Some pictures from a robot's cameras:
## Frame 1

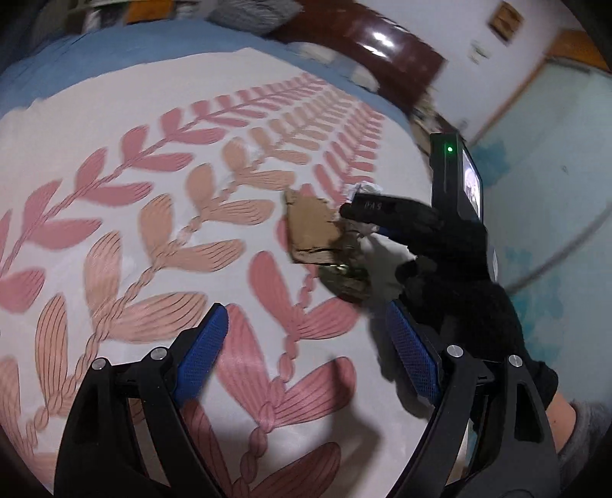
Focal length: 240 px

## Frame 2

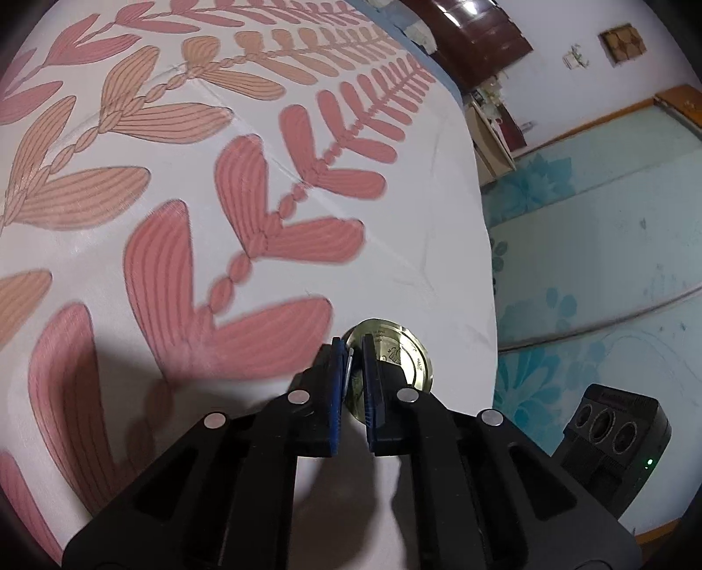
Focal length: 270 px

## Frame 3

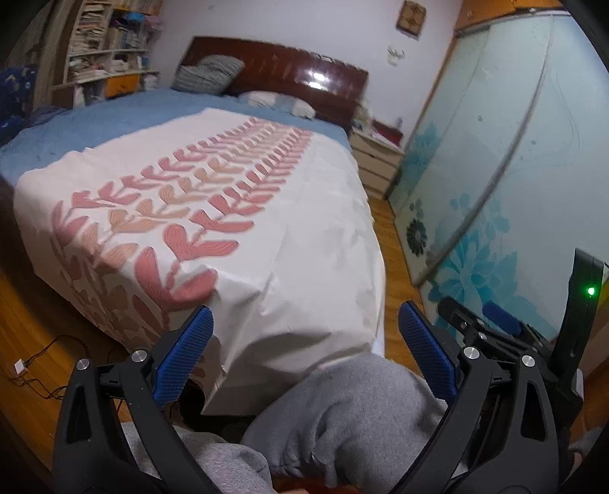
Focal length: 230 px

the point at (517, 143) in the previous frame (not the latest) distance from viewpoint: 1.30 m.
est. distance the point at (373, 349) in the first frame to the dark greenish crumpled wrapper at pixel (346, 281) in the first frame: 0.07 m.
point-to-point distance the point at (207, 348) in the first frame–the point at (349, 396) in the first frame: 0.11 m.
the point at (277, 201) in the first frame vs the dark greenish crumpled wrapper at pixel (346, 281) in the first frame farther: The point at (277, 201) in the first frame.
